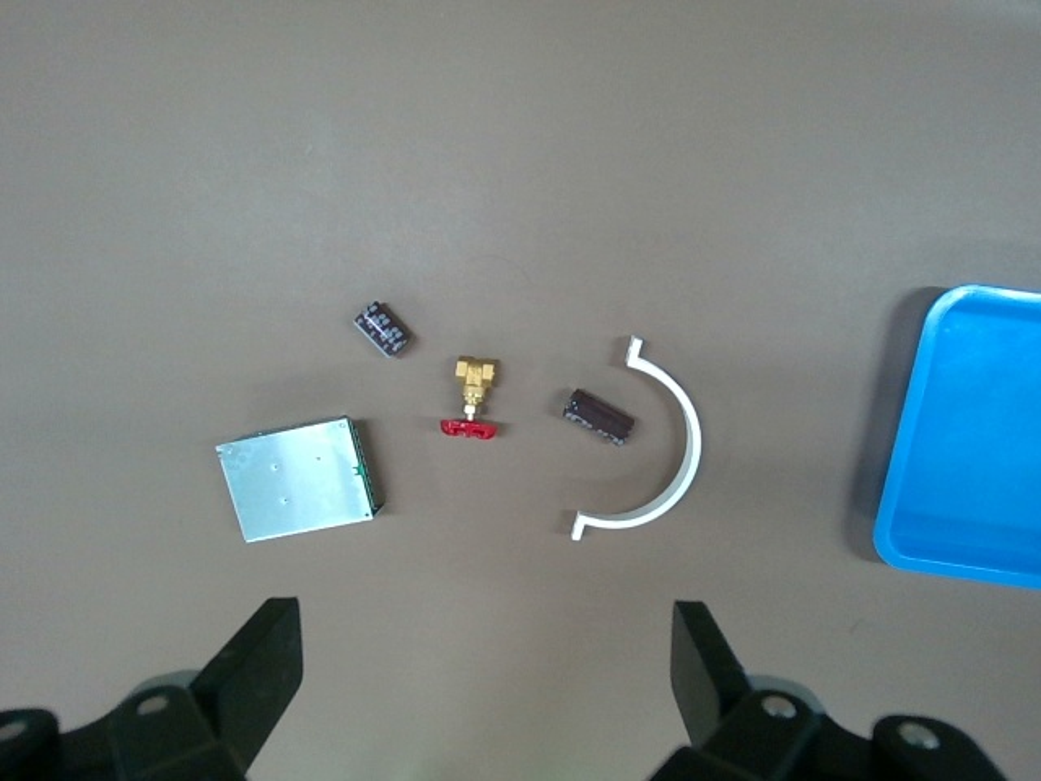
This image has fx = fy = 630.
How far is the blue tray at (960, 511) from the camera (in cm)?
57.3
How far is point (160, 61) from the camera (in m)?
0.564
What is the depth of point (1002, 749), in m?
0.638
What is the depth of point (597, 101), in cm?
55.2
